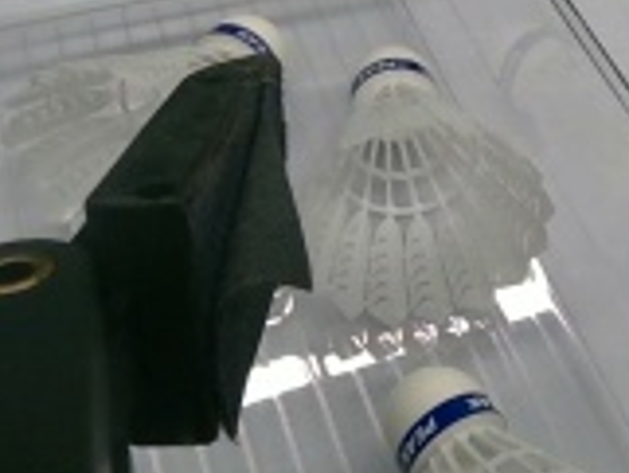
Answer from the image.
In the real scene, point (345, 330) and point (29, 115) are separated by 96 millimeters, point to point.
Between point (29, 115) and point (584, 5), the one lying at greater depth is point (584, 5).
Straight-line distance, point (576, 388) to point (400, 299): 52 millimeters.
